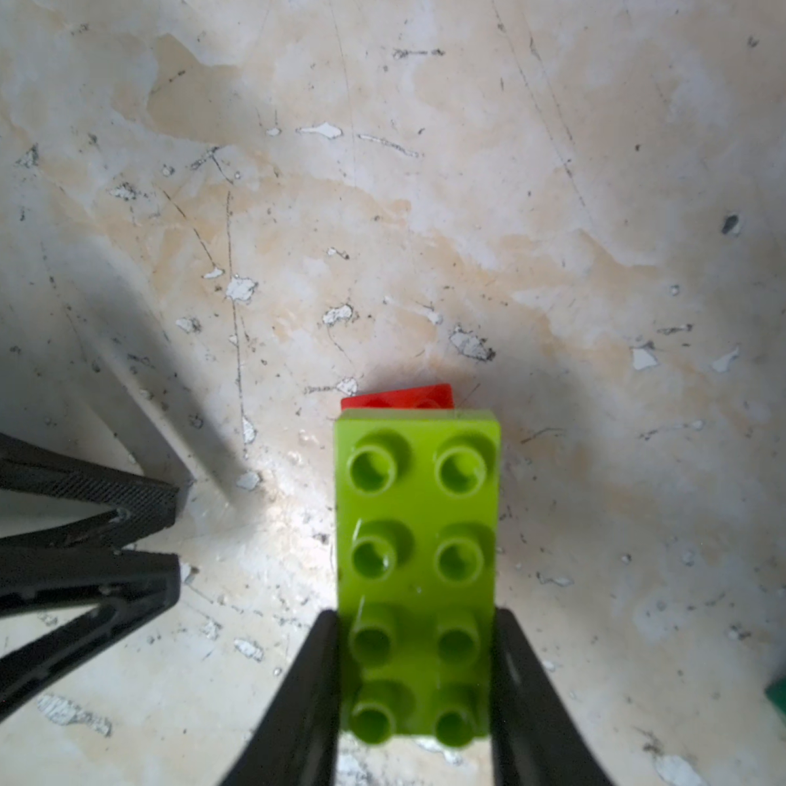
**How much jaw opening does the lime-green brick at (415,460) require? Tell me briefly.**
The lime-green brick at (415,460) is approximately 2.9 centimetres in width.

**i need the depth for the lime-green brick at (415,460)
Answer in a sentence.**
The camera's distance to the lime-green brick at (415,460) comes out to 8.2 centimetres.

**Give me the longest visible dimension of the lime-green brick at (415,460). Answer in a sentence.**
The physical length of the lime-green brick at (415,460) comes to roughly 5.8 centimetres.

